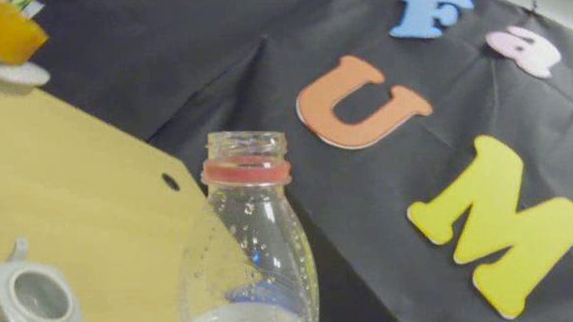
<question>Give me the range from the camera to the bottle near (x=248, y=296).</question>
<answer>Roughly 10.2 centimeters.</answer>
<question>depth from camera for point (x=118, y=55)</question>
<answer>Roughly 87.1 centimeters.</answer>
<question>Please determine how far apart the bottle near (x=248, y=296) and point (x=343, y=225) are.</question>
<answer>Roughly 63.8 centimeters.</answer>
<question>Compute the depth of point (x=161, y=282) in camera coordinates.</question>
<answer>Roughly 35.2 centimeters.</answer>
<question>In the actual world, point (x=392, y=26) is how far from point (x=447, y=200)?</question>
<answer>Roughly 60.6 centimeters.</answer>
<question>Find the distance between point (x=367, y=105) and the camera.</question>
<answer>Roughly 80.7 centimeters.</answer>
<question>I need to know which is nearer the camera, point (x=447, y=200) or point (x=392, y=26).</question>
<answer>Point (x=447, y=200).</answer>
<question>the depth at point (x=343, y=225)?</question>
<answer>Roughly 71.4 centimeters.</answer>
